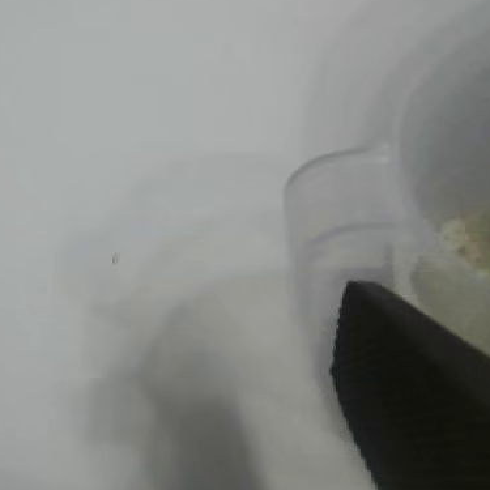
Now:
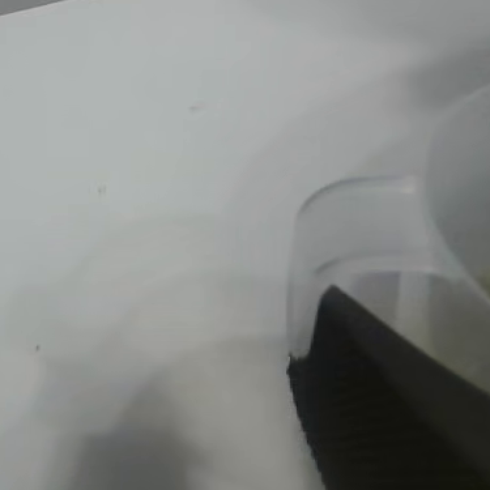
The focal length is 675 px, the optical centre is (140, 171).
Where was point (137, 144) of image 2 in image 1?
[261, 12]
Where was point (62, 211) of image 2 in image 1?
[195, 69]
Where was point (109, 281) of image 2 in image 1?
[238, 122]
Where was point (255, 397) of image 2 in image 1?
[364, 204]
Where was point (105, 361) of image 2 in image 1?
[236, 179]
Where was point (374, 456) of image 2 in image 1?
on the gripper
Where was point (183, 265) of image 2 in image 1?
[303, 108]
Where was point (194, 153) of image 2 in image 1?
[313, 17]
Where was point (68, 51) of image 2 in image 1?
out of view
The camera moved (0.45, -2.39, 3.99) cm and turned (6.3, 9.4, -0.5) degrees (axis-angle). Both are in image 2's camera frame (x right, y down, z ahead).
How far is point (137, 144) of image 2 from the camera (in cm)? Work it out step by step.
Same point in image 1: (261, 12)
Lens distortion: small
Corrected for the turn = (261, 12) rotated by (-6.3, -9.4, 0.5) degrees = (149, 91)
Disparity in y = 91 - 144 = -53 px
Pixels from centre = 91 - 171 = -80 px
Depth = (focal length × move down - pixels from centre × move ahead) / disparity = (675 × (-2.39) - (-80) × 3.99) / (-53) = (-1613.25 - (-319.2)) / (-53) = -1294.05 / (-53) = 24.4 cm
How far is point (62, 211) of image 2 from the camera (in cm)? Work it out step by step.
Same point in image 1: (195, 69)
Lens distortion: small
Corrected for the turn = (195, 69) rotated by (-6.3, -9.4, 0.5) degrees = (84, 144)
Disparity in y = 144 - 211 = -67 px
Pixels from centre = 144 - 171 = -27 px
Depth = (focal length × move down - pixels from centre × move ahead) / disparity = (675 × (-2.39) - (-27) × 3.99) / (-67) = (-1613.25 - (-107.73)) / (-67) = -1505.52 / (-67) = 22.5 cm
